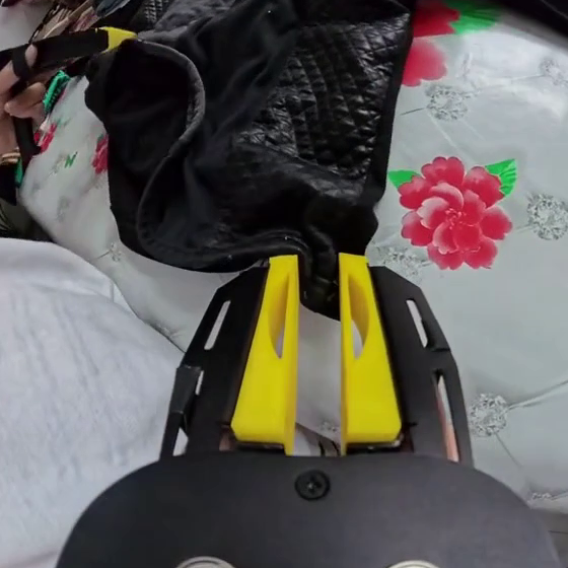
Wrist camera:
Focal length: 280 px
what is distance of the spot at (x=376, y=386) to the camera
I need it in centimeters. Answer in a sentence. Seen from the camera, the spot at (x=376, y=386) lies at a depth of 6.8 cm.
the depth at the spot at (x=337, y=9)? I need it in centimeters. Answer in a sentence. In camera coordinates, the spot at (x=337, y=9) has a depth of 18.3 cm.
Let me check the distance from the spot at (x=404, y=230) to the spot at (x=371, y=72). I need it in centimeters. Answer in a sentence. Measured point to point, the spot at (x=404, y=230) and the spot at (x=371, y=72) are 12.5 cm apart.
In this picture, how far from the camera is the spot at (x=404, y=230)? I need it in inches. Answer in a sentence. In camera coordinates, the spot at (x=404, y=230) has a depth of 7.2 in.
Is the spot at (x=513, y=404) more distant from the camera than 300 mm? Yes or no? No.
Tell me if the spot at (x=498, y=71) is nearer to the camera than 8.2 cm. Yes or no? No.
